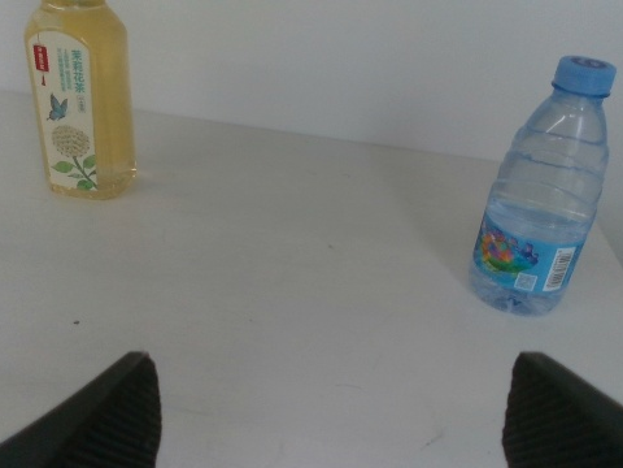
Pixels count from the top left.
How far is the spot at (474, 346) from me, looking through this camera, in millimeters? No need to be exact.
Answer: 373
Could you estimate how far the spot at (92, 289) is from the camera, in millimeters? No need to be exact.
Answer: 382
depth of the spot at (312, 102)
[millimeters] No need to be exact.
Answer: 621
Along the viewing direction, how far away is the spot at (467, 25), in millimeters? No need to be exact.
Answer: 561
Guess how far the spot at (140, 367) is from the lens. [millimeters] No need to be exact.
Answer: 105
How far does the camera sit from the spot at (513, 170), in millimeters? No need to be exact.
Answer: 370
Give me the range from the camera to the spot at (617, 160). [millimeters] No need to be exact.
Answer: 608
